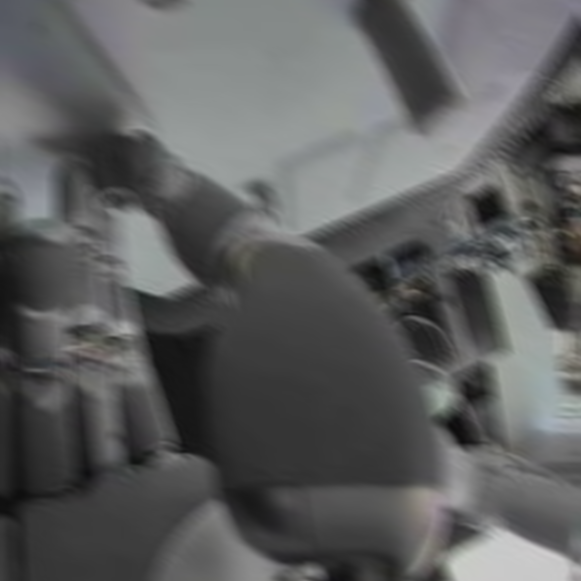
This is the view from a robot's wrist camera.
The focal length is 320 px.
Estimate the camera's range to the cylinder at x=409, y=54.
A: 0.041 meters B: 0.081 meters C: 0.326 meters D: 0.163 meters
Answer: B
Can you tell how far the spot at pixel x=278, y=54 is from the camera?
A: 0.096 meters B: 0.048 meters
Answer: A
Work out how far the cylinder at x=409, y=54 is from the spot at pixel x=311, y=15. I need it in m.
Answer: 0.031 meters
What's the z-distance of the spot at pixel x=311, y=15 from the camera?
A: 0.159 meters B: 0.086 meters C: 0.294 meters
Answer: B
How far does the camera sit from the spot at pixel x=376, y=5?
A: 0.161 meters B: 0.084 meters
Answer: B
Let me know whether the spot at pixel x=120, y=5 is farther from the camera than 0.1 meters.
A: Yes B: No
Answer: B
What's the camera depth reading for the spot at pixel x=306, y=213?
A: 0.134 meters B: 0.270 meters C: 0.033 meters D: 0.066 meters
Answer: B
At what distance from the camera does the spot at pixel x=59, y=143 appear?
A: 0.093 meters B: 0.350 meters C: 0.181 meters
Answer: A
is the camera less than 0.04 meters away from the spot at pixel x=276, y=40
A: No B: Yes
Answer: A
